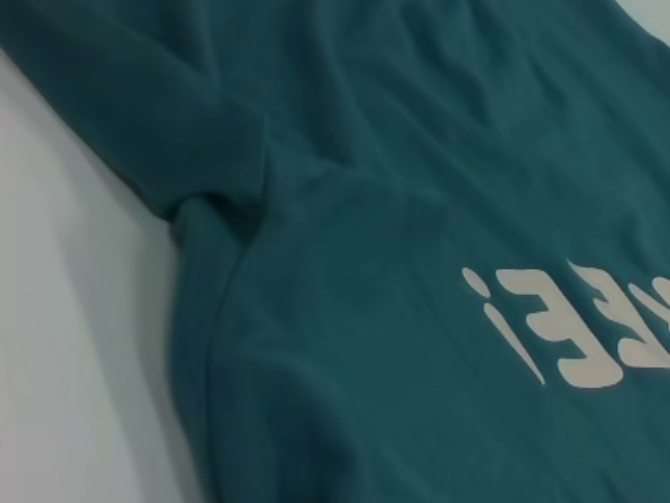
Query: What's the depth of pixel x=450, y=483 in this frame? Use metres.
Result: 0.266
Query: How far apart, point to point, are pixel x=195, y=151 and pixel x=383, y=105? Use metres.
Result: 0.146
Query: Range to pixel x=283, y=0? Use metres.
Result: 0.430
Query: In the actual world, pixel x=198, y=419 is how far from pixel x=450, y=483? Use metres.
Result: 0.070
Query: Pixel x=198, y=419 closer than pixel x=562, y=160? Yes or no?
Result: Yes
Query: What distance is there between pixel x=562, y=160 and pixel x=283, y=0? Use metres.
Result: 0.140
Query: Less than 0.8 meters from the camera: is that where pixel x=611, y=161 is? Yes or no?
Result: Yes
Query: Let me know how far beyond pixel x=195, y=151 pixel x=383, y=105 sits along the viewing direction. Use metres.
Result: 0.131
